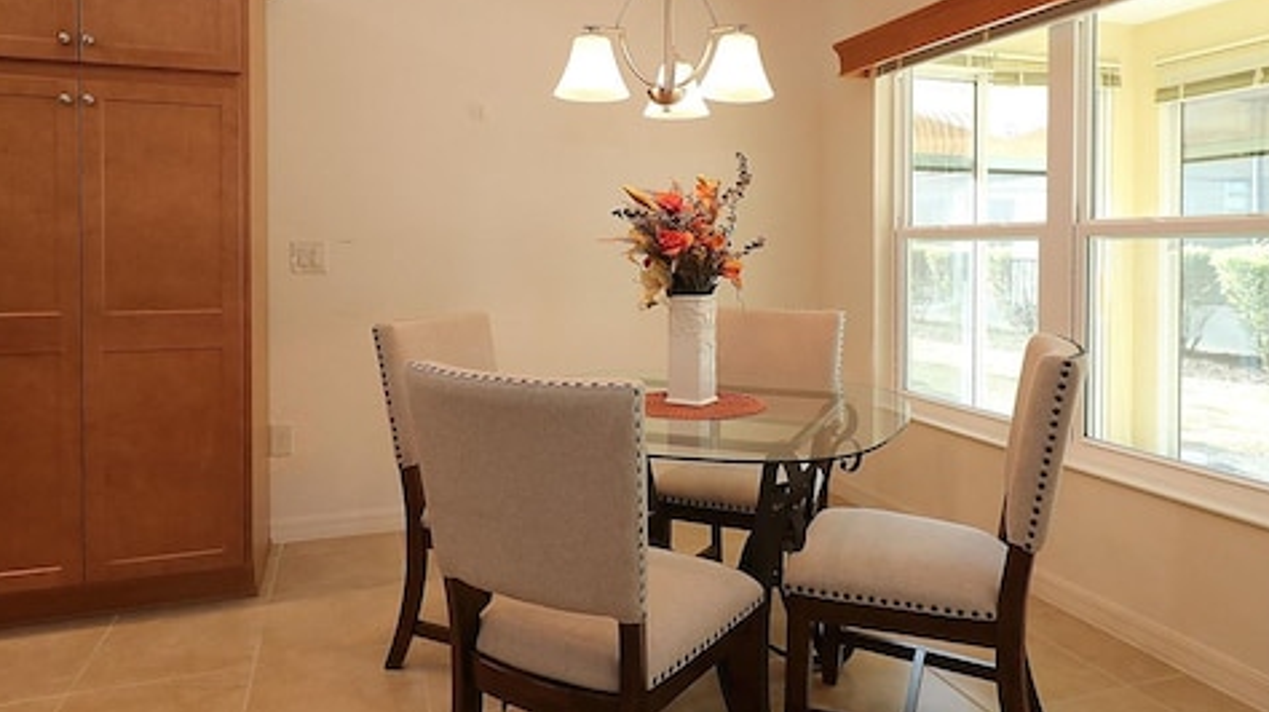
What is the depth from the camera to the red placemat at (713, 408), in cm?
229.8
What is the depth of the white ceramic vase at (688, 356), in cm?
232.6
